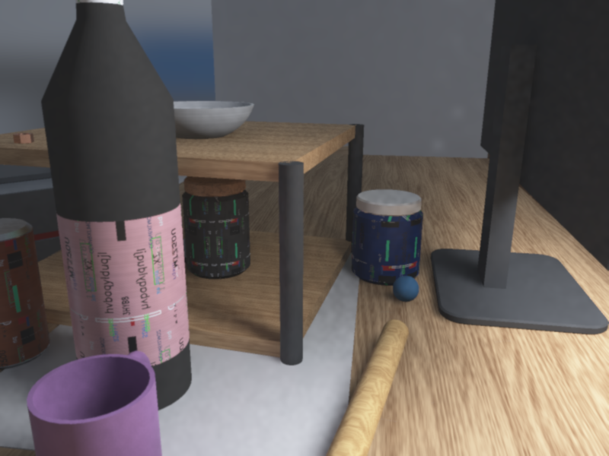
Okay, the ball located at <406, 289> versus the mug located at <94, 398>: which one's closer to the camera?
The mug is the nearer one.
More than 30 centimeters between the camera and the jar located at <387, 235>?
yes
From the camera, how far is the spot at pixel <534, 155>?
Roughly 52.7 centimeters from the viewpoint.
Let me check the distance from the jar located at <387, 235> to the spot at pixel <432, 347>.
Straight line: 15.8 centimeters.
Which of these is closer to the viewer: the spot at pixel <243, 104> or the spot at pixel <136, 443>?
The spot at pixel <136, 443> is closer to the camera.
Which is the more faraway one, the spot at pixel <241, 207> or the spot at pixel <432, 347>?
It would be the spot at pixel <241, 207>.
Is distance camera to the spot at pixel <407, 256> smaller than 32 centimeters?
no
